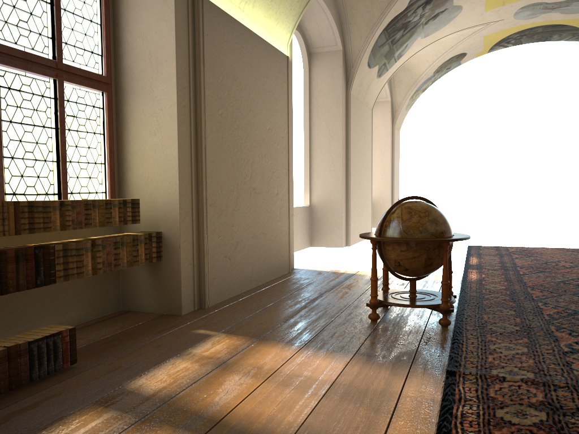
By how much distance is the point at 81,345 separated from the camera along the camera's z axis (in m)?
4.96

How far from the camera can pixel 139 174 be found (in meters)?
6.24

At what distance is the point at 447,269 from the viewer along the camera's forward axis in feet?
17.9

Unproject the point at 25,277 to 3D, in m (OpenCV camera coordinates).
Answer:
(-2.27, 0.44, 4.32)

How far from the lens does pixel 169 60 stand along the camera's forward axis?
5983mm

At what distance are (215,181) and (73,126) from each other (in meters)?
1.85

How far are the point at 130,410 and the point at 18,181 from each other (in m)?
2.79

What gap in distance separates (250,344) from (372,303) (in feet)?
5.18

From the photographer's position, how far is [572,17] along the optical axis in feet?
56.7

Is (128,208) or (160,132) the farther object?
(160,132)

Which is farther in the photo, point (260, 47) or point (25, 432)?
point (260, 47)

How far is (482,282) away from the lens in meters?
8.04

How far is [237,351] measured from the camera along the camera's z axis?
187 inches

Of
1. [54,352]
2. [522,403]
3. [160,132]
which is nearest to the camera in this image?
[522,403]

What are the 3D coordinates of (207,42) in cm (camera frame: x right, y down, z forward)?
(-106, -237, 645)

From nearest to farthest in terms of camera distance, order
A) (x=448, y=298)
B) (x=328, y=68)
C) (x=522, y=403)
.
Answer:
(x=522, y=403)
(x=448, y=298)
(x=328, y=68)

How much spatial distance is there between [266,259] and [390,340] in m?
3.68

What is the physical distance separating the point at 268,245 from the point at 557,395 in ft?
17.9

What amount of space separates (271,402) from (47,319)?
120 inches

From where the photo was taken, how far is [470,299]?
682cm

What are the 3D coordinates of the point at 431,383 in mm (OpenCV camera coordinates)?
(1101, 1217, 3899)

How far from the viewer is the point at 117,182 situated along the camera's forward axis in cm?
636

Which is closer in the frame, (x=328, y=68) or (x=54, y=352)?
(x=54, y=352)
